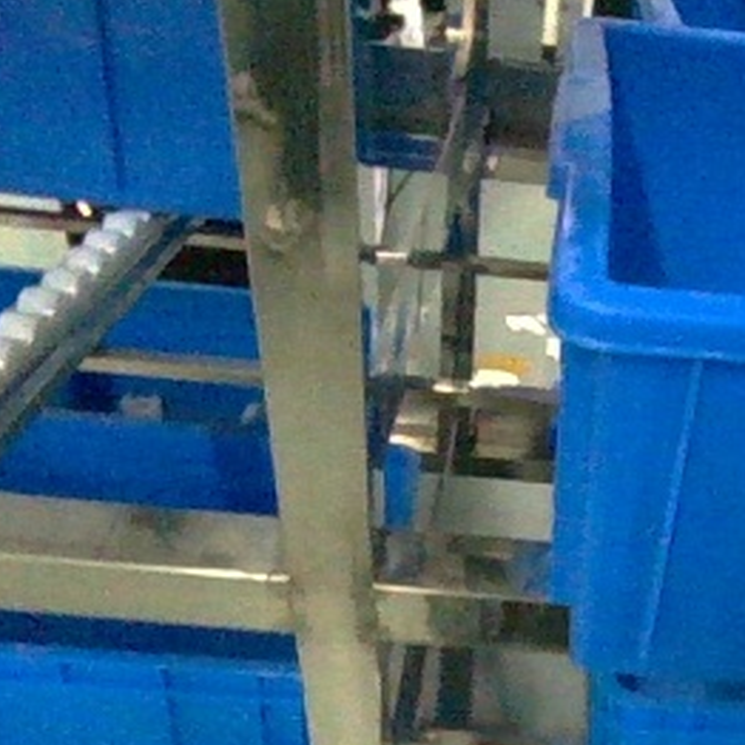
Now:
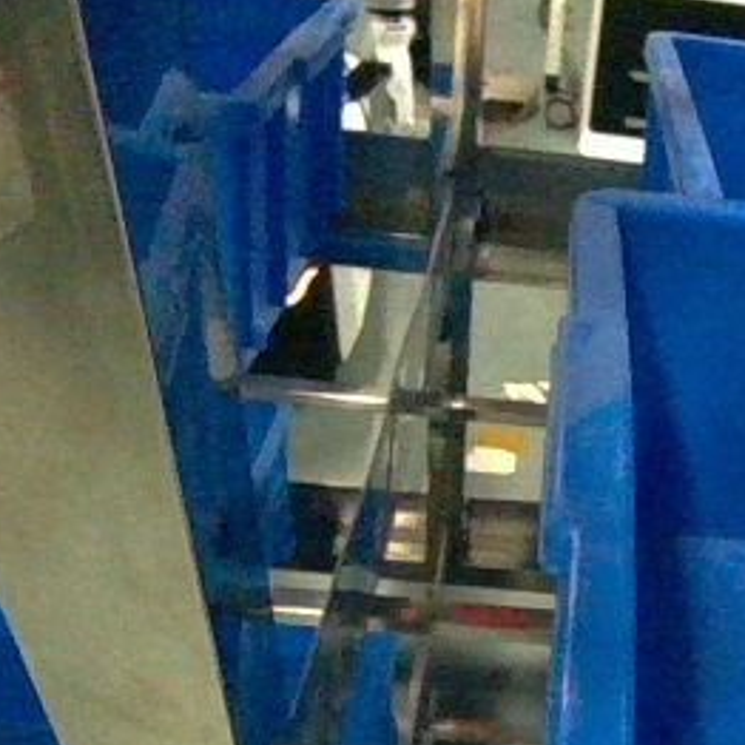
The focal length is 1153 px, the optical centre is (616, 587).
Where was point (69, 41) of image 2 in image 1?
out of view
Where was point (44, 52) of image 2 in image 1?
out of view
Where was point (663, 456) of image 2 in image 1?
[644, 244]
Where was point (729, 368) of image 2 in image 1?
[694, 166]
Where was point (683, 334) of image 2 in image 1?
[658, 136]
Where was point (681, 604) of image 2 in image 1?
hidden
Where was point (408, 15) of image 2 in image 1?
out of view
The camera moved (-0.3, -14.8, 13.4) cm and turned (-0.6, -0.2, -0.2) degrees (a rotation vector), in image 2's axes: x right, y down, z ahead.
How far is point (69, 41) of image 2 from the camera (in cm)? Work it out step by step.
Match in image 1: out of view, so can't triangulate
Estimated depth ≈ 13.2 cm
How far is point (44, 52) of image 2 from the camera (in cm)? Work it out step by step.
Match in image 1: out of view, so can't triangulate
Estimated depth ≈ 13.3 cm
